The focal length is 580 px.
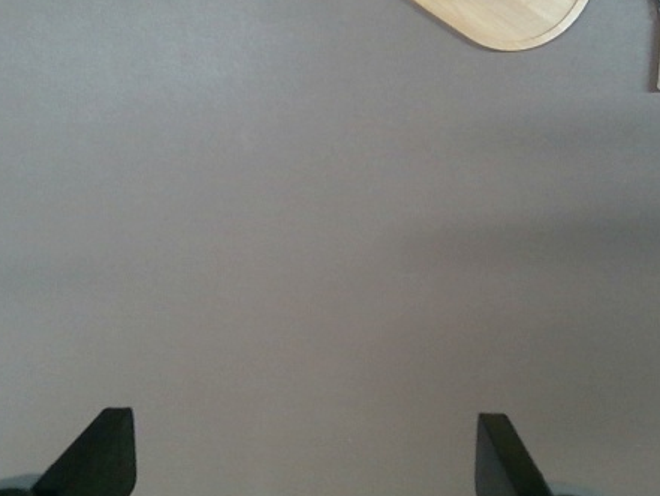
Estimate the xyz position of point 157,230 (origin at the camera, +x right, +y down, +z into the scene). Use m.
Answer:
(-0.168, -0.018, 0.572)

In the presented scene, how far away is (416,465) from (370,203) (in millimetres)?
291

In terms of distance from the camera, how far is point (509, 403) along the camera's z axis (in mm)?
603

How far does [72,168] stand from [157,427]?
28.6cm

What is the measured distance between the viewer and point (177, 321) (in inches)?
23.53

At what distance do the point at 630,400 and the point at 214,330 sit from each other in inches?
17.10

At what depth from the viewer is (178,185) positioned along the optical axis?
55.8 centimetres

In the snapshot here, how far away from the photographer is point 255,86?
0.529m

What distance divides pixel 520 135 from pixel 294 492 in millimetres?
445

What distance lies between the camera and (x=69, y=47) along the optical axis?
1.733 ft

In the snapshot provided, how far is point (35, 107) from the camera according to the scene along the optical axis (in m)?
0.545

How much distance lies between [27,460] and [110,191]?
1.073 feet

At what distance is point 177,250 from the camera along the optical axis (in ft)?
1.892

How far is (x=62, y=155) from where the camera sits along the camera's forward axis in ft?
1.825

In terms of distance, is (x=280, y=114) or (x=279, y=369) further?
(x=279, y=369)

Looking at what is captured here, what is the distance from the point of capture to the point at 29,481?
2.165 feet

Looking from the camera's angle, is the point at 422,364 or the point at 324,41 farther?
the point at 422,364

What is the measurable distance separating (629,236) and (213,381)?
441mm

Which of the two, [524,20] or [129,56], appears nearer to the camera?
[524,20]

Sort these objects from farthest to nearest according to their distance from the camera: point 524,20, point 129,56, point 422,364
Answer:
point 422,364 > point 129,56 > point 524,20

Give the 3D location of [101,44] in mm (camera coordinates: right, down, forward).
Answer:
(-210, -187, 526)

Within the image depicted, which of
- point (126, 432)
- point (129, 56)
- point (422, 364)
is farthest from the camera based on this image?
point (422, 364)

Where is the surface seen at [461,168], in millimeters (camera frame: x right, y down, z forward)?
(124, -75, 539)
